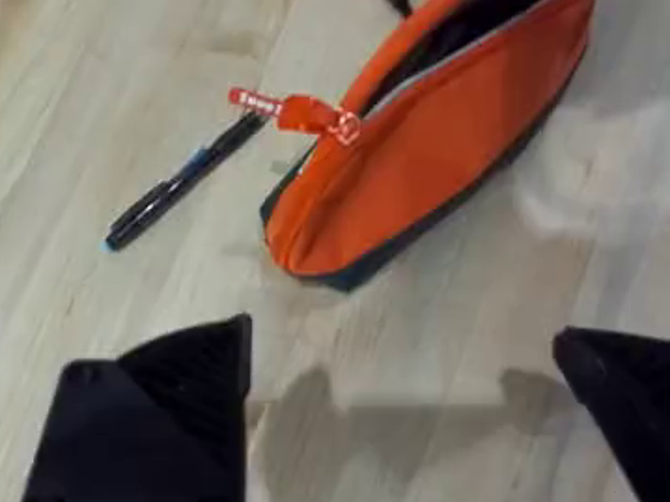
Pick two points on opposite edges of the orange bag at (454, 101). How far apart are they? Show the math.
True size ~ 19.5 cm
Endpoints: (264, 204), (586, 31)
Size in pixels = sqrt((586 - 264)**2 + (204 - 31)**2) = 366 px
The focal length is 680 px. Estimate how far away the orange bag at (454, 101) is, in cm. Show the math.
Distance from the camera = focal length * true size / size in pixels = 680 * 19.5 / 366 = 36.2 cm
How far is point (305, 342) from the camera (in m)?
0.399
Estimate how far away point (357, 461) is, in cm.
37.5
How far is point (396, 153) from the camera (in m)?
0.340
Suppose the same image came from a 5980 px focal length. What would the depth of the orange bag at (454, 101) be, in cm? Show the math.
Distance from the camera = focal length * true size / size in pixels = 5980 * 19.5 / 366 = 318.6 cm
